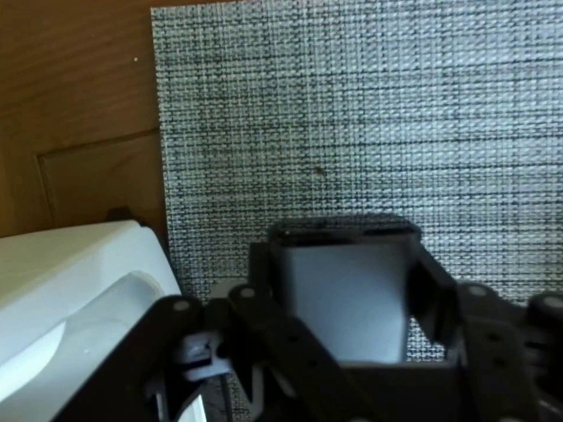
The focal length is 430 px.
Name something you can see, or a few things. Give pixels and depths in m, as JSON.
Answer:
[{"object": "woven placemat", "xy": [385, 105], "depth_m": 0.184}]

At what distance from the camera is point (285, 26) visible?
184 millimetres

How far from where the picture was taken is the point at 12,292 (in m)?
0.114

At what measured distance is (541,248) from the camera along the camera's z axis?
0.605ft

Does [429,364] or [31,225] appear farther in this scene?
[31,225]

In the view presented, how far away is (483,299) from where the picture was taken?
12.2 centimetres

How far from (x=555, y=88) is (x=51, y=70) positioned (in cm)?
21.7

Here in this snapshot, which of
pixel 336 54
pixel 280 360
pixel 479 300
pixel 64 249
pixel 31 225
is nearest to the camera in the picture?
pixel 280 360

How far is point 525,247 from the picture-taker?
185 mm

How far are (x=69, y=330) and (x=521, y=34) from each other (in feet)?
0.663

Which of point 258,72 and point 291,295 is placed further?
point 258,72

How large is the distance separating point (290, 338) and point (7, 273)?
0.092 meters

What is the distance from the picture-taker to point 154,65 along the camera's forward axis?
192 millimetres

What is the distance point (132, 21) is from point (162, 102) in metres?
0.039

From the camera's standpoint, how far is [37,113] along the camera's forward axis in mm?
198

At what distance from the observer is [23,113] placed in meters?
0.199

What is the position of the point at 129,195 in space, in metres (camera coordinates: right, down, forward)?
(-0.071, -0.007, 0.198)

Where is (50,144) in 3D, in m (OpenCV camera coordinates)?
(-0.110, -0.032, 0.199)
